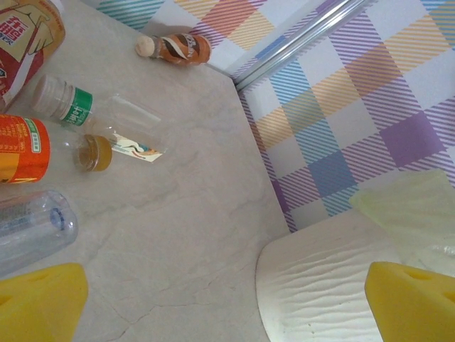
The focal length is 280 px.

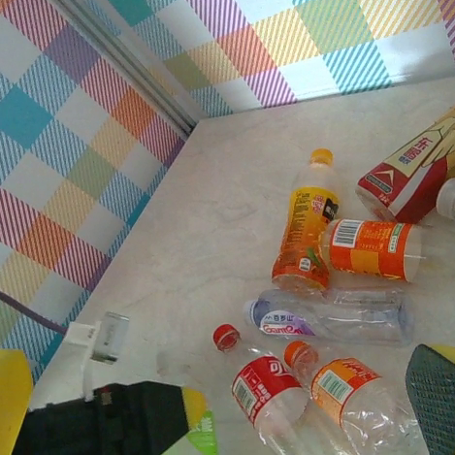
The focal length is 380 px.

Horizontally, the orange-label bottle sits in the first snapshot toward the left.
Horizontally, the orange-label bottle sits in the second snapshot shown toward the right.
